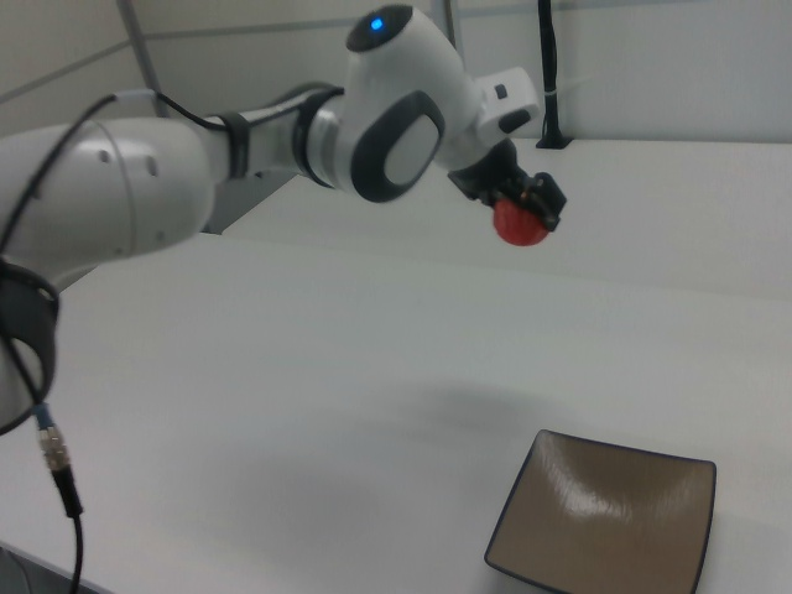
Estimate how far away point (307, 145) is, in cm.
74.1
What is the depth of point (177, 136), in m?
0.576
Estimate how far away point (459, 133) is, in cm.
76.1
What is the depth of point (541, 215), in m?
0.885
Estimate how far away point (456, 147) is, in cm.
77.6
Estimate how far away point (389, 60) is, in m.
0.681
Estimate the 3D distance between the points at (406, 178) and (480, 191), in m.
0.155
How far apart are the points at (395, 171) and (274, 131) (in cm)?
13.8
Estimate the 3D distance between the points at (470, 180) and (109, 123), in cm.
40.1
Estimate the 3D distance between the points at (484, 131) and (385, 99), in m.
0.129
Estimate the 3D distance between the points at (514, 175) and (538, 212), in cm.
6.5
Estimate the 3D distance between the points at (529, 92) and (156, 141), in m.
0.389
